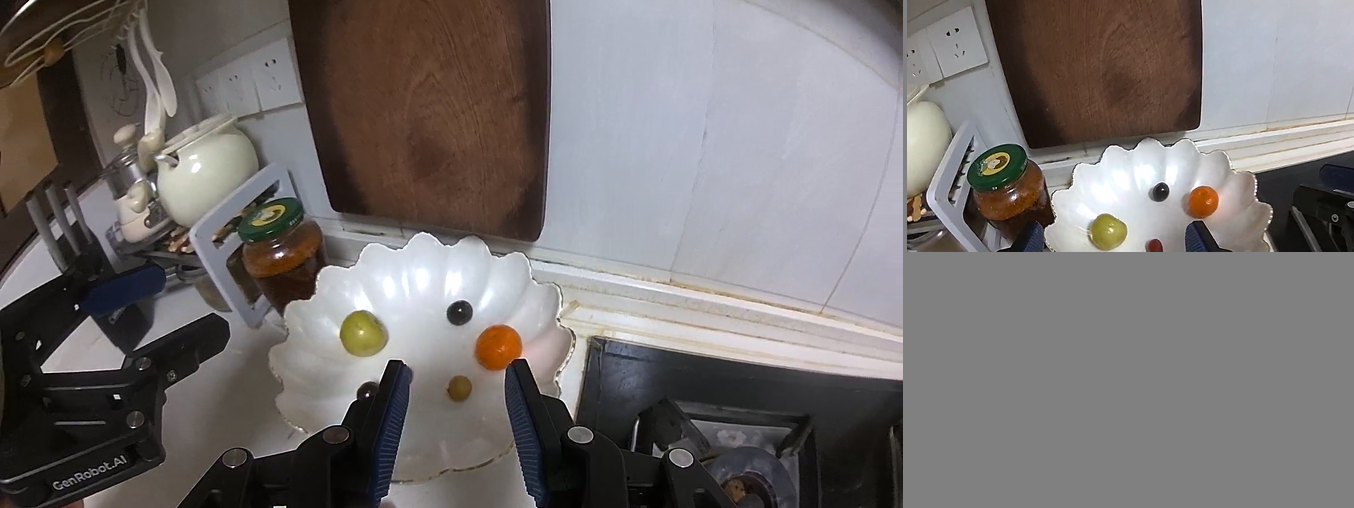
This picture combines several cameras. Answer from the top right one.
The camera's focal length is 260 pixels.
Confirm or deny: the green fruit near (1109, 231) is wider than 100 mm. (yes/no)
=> No.
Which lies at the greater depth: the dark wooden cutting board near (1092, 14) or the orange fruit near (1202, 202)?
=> The more distant is the orange fruit.
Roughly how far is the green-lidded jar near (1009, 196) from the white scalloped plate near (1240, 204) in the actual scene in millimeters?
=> Somewhere around 305 mm.
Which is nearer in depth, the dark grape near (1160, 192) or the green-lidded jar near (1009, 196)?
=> It looks like the green-lidded jar is nearer.
